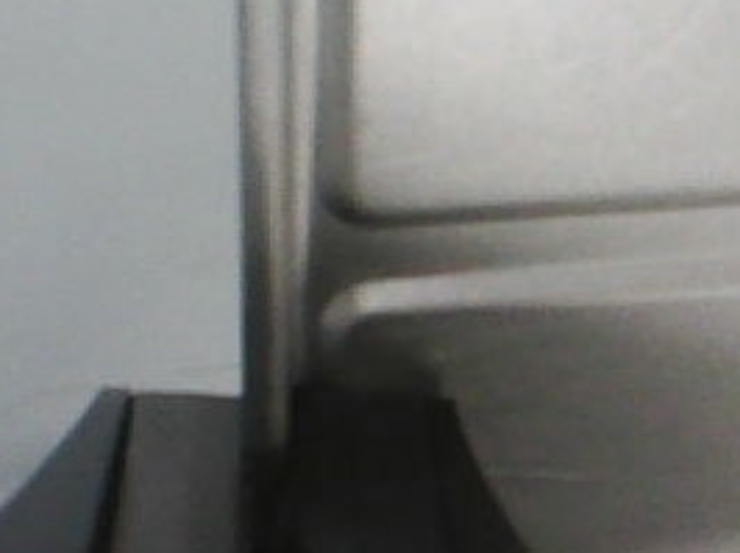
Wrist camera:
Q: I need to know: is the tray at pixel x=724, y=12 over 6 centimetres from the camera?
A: yes
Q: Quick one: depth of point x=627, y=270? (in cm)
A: approximately 12.1 centimetres
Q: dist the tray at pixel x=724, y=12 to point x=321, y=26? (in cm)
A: approximately 3.4 centimetres
